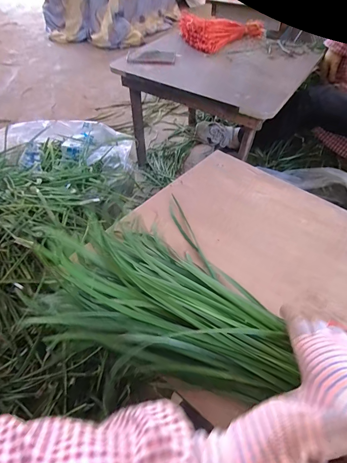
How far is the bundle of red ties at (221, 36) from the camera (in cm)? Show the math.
Edge pixels: (178, 24), (263, 35)
Actual size ≈ 34.2 cm
Size in the image = √((263 - 178)² + (35 - 24)²) = 86 px
Focal length ≈ 310 px
Distance = focal length · actual size / size in the image = 310 · 34.2 / 86 = 123.3 cm
